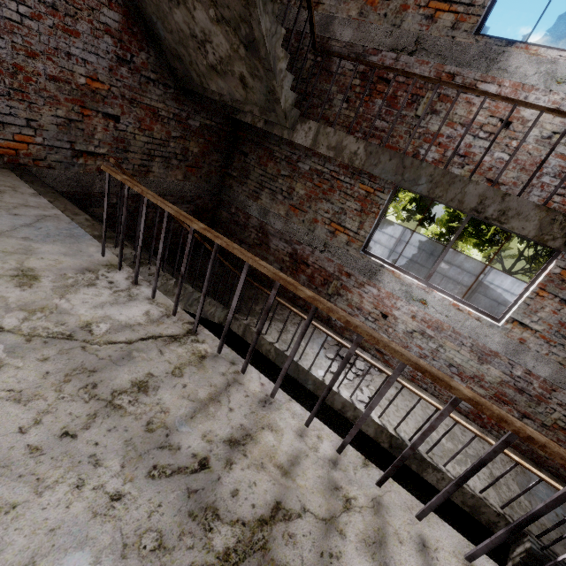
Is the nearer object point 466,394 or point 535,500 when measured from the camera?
point 466,394

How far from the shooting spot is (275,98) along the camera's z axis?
349 centimetres

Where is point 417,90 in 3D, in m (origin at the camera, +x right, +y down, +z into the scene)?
(2.13, -3.04, 4.47)

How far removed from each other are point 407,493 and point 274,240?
5.37 metres

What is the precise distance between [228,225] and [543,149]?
5.88m

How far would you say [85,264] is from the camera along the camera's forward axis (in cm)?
244

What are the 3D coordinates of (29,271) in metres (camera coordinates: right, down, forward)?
(-1.92, -0.09, 2.14)

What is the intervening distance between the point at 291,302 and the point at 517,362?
166 inches

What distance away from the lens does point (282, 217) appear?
6.23m

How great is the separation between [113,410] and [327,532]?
1.23 m

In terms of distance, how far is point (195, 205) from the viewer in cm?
650

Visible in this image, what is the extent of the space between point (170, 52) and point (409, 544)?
5898mm

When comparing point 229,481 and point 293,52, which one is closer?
point 229,481

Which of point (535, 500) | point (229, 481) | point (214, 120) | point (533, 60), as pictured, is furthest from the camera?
point (214, 120)

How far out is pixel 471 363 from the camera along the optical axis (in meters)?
4.96

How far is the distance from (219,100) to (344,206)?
2773 mm

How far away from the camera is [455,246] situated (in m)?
23.2

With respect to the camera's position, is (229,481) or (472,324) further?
(472,324)

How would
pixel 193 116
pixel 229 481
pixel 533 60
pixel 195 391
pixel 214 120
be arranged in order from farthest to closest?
pixel 214 120
pixel 193 116
pixel 533 60
pixel 195 391
pixel 229 481

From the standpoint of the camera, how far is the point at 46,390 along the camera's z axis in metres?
1.46

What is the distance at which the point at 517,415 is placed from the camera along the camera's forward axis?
15.7 ft

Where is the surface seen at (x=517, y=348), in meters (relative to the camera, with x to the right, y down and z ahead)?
(3.79, 1.06, 4.57)

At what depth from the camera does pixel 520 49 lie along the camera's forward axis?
380 centimetres
